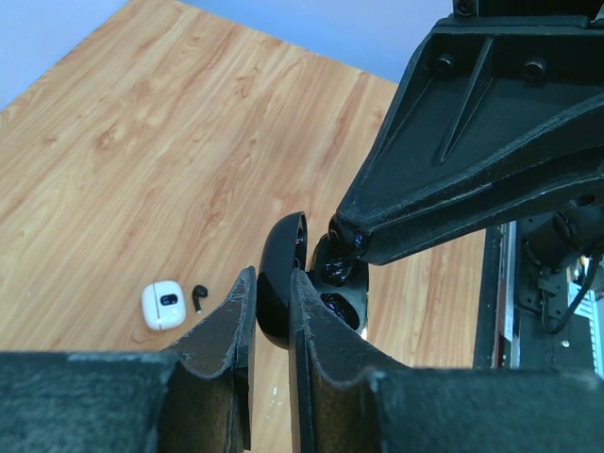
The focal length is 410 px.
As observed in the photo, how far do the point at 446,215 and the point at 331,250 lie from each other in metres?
0.04

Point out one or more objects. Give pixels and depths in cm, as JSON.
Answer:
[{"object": "white case", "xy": [163, 305], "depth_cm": 43.1}, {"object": "loose black earbud", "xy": [199, 293], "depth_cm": 46.4}, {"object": "black charging case", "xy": [280, 269], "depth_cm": 14.1}, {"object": "worktop", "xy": [106, 142], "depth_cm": 55.5}]

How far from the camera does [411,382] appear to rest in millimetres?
34

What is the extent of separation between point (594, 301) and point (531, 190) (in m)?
0.56

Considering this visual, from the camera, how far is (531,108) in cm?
13.5

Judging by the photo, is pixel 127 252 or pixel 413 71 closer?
pixel 413 71

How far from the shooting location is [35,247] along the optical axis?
0.46 metres

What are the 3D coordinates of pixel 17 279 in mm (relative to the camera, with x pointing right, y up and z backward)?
(-317, -59, -432)

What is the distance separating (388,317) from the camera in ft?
1.66

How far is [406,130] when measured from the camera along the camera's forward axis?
148mm

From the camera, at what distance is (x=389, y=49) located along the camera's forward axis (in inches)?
29.83

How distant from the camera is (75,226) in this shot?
1.573 feet

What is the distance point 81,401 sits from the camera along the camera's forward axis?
31 millimetres

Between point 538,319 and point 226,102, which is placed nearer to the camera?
point 538,319

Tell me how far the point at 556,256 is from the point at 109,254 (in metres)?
0.58

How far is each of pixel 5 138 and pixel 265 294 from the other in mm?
563

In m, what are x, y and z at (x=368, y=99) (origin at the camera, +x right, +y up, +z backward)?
(0.114, 0.221, -0.720)

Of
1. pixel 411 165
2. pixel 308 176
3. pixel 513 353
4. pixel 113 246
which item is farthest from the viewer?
pixel 308 176
